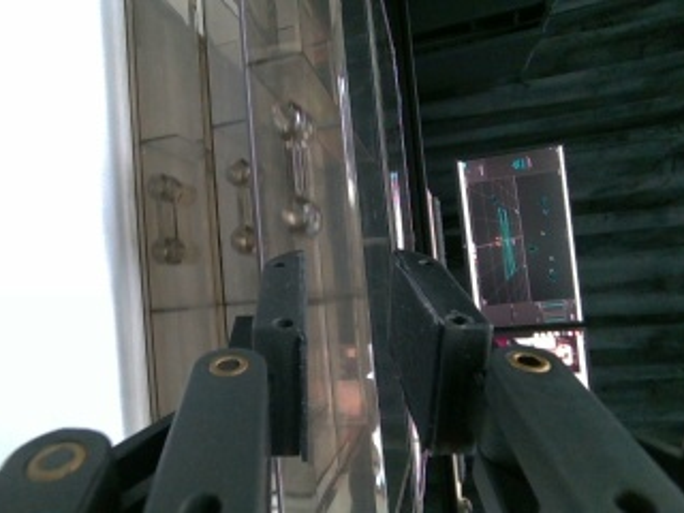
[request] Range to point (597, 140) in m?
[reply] Approximately 1.71 m
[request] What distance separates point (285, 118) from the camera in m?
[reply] Approximately 0.17 m
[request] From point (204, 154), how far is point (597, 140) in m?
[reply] Approximately 1.84 m
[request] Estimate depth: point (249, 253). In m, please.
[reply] Approximately 0.18 m
